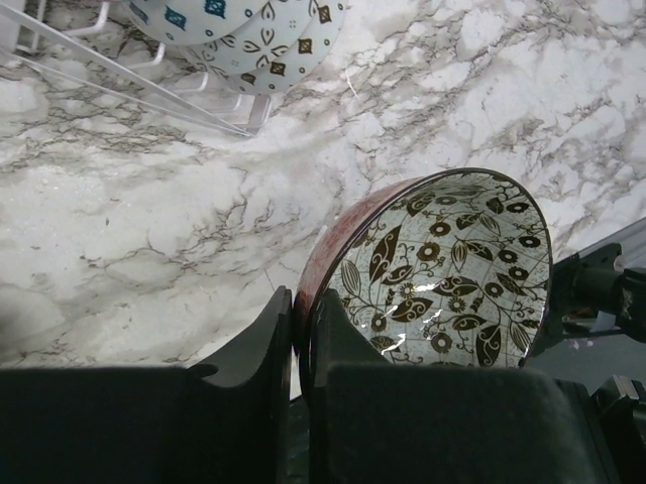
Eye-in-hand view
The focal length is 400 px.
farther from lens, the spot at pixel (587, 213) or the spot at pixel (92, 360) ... the spot at pixel (587, 213)
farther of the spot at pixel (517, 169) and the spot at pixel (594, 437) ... the spot at pixel (517, 169)
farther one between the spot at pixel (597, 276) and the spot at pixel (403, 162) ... the spot at pixel (597, 276)
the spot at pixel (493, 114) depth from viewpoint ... 49 centimeters
